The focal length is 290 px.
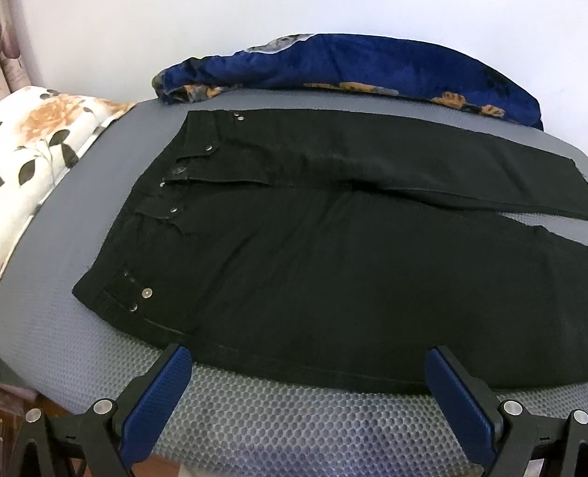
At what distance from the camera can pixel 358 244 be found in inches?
10.01

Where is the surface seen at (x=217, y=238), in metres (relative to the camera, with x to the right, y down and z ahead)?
(-0.071, 0.000, 0.260)

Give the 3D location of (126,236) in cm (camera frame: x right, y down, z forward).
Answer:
(-17.8, -0.6, 26.6)

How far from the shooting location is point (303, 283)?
0.232 m

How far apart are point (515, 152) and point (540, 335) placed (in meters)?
0.346

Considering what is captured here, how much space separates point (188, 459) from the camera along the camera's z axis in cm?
14.6

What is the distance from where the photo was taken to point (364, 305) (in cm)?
21.7

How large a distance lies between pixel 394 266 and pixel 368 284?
32mm

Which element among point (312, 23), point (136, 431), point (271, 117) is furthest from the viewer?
point (312, 23)

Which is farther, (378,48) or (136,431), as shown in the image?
(378,48)

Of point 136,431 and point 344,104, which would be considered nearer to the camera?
point 136,431

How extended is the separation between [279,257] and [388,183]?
14.1 cm

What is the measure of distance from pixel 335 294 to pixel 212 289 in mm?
101

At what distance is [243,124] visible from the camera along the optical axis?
1.321ft

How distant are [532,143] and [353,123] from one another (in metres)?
0.399

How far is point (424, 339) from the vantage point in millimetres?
195

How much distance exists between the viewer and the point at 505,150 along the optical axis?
1.226 feet

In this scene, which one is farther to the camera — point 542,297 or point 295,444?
point 542,297

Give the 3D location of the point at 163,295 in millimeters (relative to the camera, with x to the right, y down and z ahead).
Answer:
(-113, 47, 225)

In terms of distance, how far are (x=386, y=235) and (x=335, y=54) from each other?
370 millimetres

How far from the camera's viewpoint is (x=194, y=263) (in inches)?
9.61

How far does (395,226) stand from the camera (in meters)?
0.267

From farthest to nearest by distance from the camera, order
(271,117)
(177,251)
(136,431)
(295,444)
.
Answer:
(271,117), (177,251), (295,444), (136,431)
